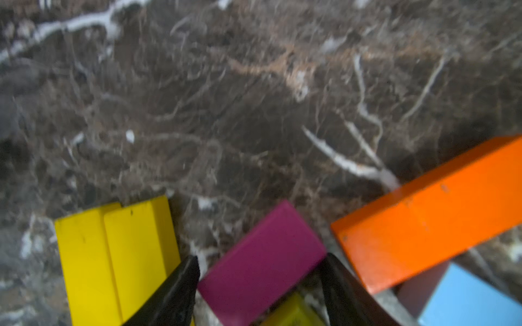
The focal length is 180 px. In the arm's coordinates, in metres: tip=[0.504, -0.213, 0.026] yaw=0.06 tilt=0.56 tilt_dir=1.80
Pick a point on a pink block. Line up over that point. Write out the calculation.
Pink block: pixel (281, 249)
Where the gripper would land: (256, 261)
Error right in the picture ≈ 0.014 m
Error up in the picture ≈ 0.010 m
Picture right, in the arm's axes = (cos(yaw), sin(yaw)) = (cos(0.06), sin(0.06)) = (0.998, 0.060)
Picture up, in the arm's axes = (-sin(yaw), cos(yaw)) = (-0.060, 0.998)
Move = error right × picture right + error up × picture up = 0.014 × (0.998, 0.060) + 0.010 × (-0.060, 0.998) = (0.013, 0.011) m
New position = tip + move = (0.504, -0.213) + (0.013, 0.011) = (0.517, -0.202) m
Distance to move = √(0.013² + 0.011²) = 0.017 m
Lined up already (within 0.02 m)? 0.017 < 0.02, so yes
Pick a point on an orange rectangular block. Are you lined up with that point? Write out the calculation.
Orange rectangular block: pixel (457, 206)
Where the gripper would land: (256, 261)
Error right in the picture ≈ 0.087 m
Error up in the picture ≈ 0.029 m
Picture right, in the arm's axes = (cos(yaw), sin(yaw)) = (cos(0.06), sin(0.06)) = (0.998, 0.060)
Picture up, in the arm's axes = (-sin(yaw), cos(yaw)) = (-0.060, 0.998)
Move = error right × picture right + error up × picture up = 0.087 × (0.998, 0.060) + 0.029 × (-0.060, 0.998) = (0.085, 0.034) m
New position = tip + move = (0.504, -0.213) + (0.085, 0.034) = (0.589, -0.179) m
Distance to move = √(0.085² + 0.034²) = 0.092 m
Lined up (within 0.02 m)? 0.092 ≥ 0.02, so no
